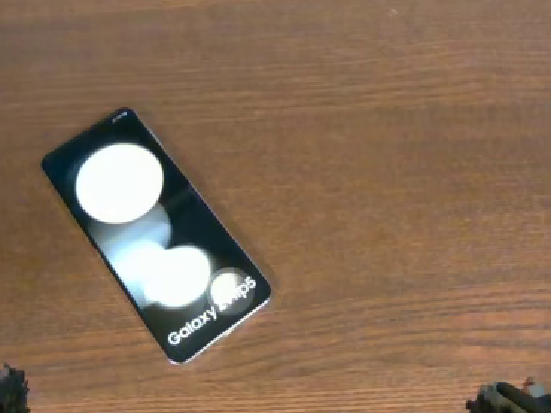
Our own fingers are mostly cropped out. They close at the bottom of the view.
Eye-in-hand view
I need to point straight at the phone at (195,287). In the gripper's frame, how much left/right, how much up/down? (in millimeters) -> left 36 mm; down 81 mm
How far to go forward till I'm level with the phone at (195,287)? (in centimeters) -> 17.1 cm
